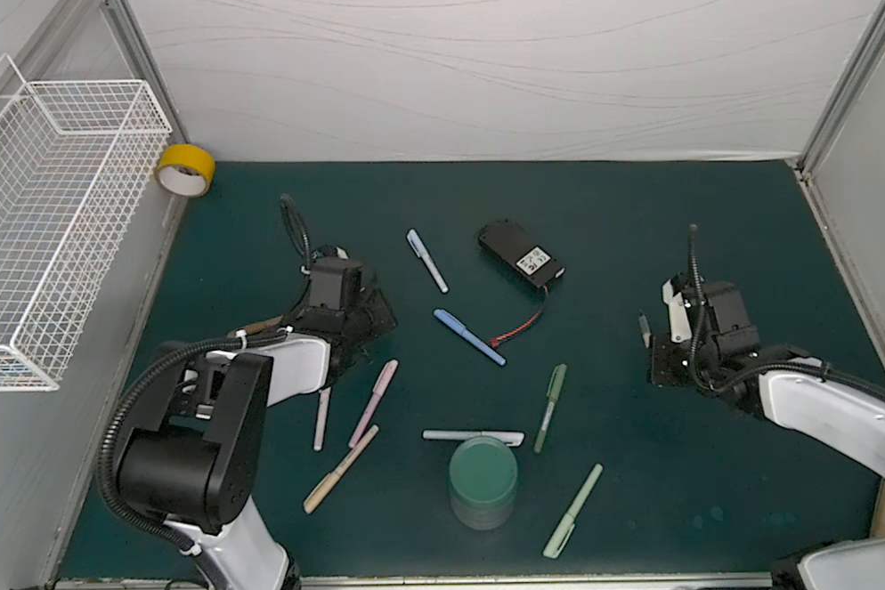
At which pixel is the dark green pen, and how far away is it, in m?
(554, 386), 0.942 m
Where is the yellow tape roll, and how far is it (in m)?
(180, 173), 1.219 m
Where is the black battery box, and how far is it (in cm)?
(530, 261), 107.4 cm
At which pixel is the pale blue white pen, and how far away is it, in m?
(514, 439), 0.895 m
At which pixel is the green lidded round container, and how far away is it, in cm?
(483, 472), 76.7 cm
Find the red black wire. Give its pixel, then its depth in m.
(494, 343), 0.994 m
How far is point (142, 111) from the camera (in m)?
0.778
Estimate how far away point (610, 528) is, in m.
0.827
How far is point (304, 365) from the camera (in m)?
0.660
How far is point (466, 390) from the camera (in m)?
0.937
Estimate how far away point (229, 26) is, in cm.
103.5
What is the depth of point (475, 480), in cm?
76.4
